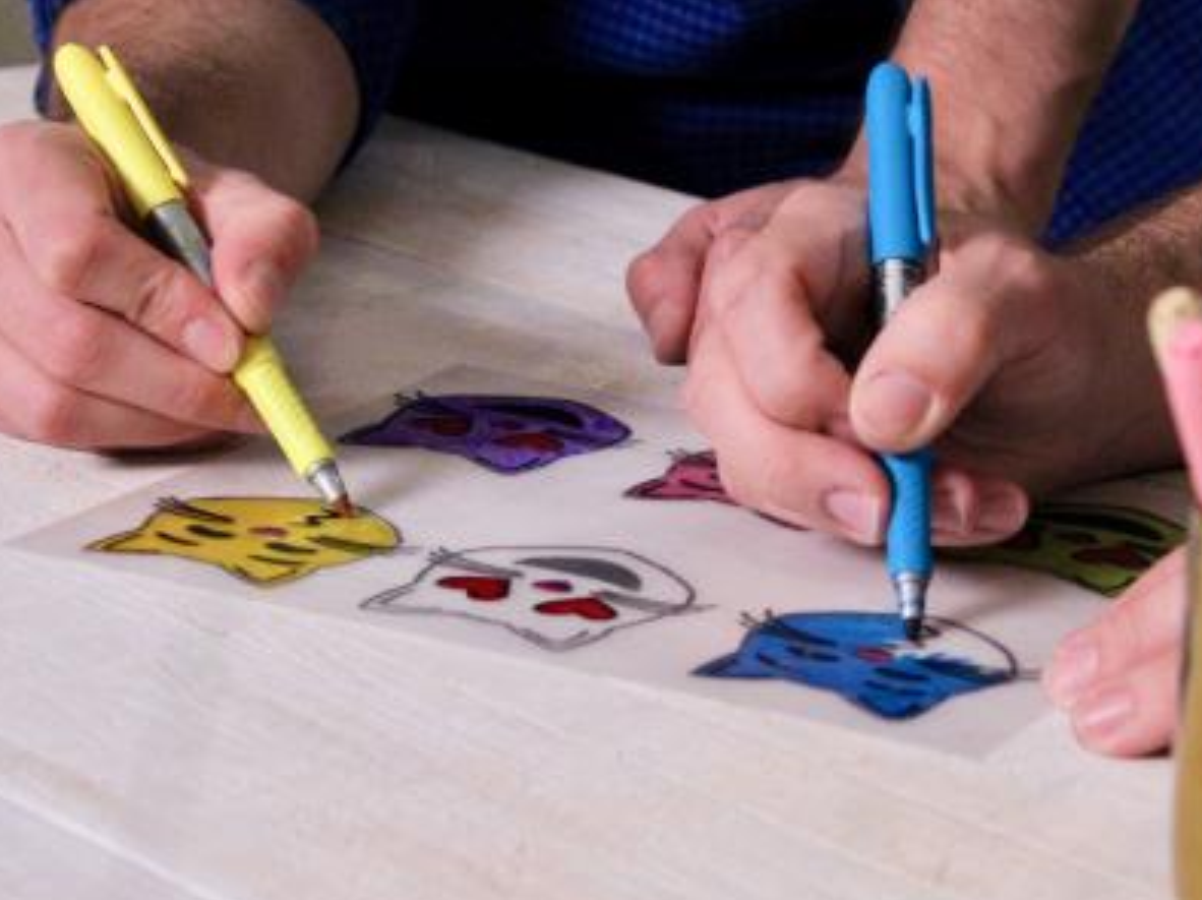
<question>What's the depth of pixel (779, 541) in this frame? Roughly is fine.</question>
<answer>about 859mm</answer>
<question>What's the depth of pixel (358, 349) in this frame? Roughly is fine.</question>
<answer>about 987mm</answer>
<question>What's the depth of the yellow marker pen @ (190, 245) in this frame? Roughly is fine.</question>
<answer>about 913mm</answer>
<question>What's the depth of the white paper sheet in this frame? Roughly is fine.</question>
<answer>about 864mm</answer>
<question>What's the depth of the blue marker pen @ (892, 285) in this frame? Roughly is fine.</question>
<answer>about 861mm</answer>
